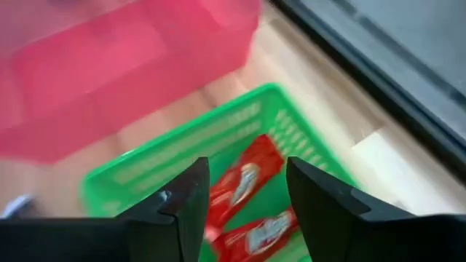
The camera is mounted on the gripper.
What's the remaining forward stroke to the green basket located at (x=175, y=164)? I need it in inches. 2.8 in
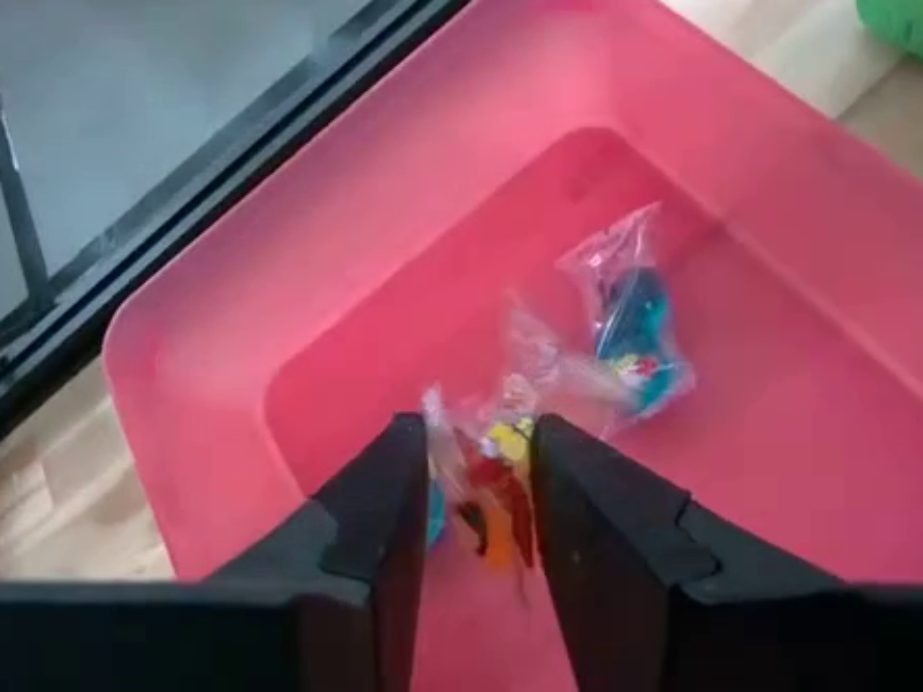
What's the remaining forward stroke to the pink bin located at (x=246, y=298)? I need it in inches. 4.8 in
